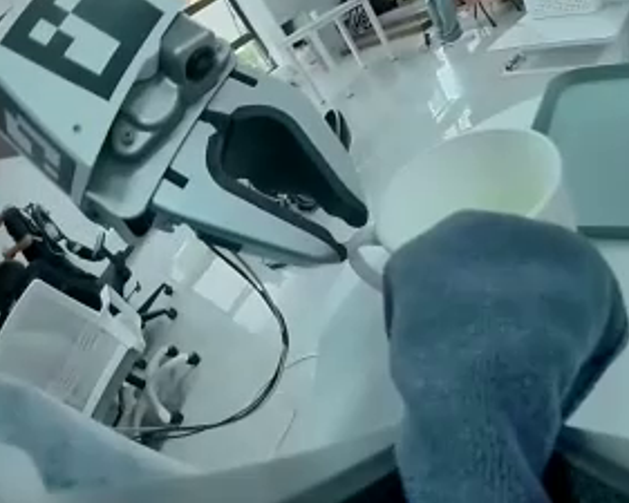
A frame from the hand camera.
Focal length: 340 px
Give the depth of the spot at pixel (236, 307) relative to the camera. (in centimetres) 181.8 cm.
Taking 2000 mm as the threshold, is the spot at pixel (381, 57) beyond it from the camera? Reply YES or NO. YES.
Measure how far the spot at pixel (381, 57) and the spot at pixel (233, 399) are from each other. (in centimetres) 338.9 cm.
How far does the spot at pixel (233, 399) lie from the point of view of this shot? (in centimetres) 140.7 cm.
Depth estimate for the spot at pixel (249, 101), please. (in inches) 7.3 in.
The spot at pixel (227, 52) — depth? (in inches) 6.8 in.
